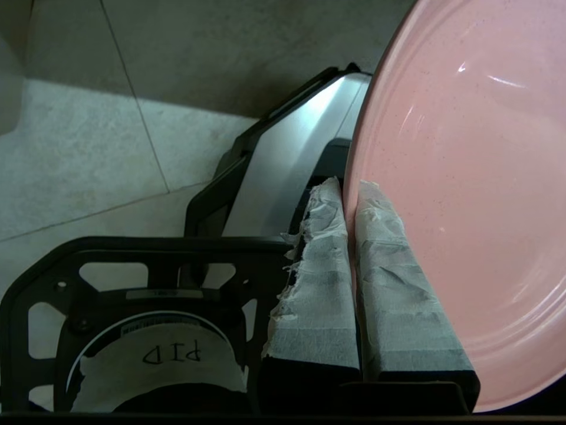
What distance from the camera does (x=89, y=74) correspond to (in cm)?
62.8

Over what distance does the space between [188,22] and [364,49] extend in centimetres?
33.0

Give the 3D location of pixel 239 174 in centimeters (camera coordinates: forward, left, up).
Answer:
(53.1, 5.8, 5.2)

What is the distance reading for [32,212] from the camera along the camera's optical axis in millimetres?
663

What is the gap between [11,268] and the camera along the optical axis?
0.681 metres

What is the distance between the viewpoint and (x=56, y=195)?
665 mm

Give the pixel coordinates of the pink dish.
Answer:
(515,195)

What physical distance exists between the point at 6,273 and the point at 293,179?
0.529 metres

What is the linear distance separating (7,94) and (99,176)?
194 mm

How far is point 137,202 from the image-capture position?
2.316 feet

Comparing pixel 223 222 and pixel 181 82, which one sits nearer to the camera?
pixel 223 222

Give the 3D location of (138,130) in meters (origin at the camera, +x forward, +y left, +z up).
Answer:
(0.671, 0.243, 0.138)

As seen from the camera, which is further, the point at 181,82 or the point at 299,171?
the point at 181,82

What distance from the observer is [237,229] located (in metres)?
0.535

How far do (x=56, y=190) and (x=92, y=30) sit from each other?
10.32 inches

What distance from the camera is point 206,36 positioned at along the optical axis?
659 millimetres

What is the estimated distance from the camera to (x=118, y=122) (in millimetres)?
659
